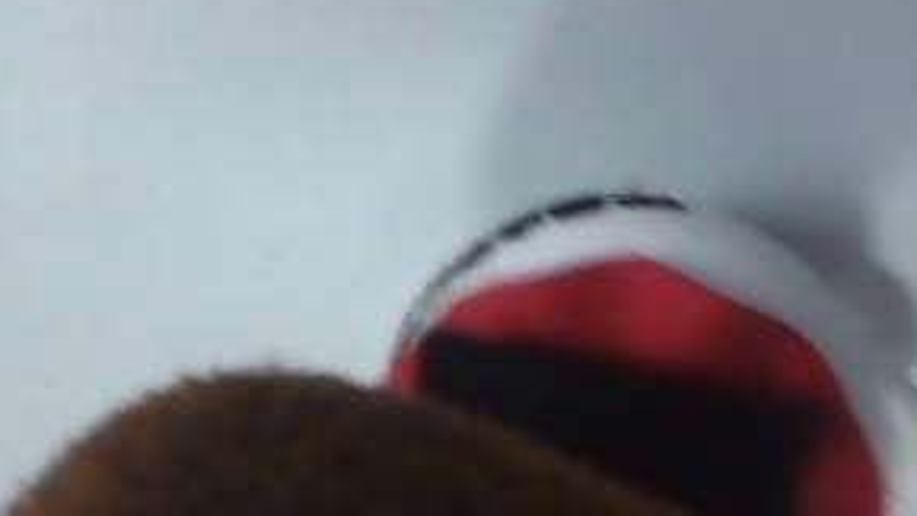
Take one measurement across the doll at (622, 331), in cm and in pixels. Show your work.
Physical size ≈ 4.6 cm
Edges: (468, 252), (895, 473)
Size in the image = sqrt((895 - 468)^2 + (473 - 252)^2) = 481 px
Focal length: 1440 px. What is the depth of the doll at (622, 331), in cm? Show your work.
Depth = focal length * physical size / size in the image = 1440 * 4.6 / 481 = 13.8 cm
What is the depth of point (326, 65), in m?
0.181
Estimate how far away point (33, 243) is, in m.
0.193
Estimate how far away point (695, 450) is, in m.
0.127
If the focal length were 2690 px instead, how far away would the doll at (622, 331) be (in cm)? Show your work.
Depth = focal length * physical size / size in the image = 2690 * 4.6 / 481 = 25.7 cm
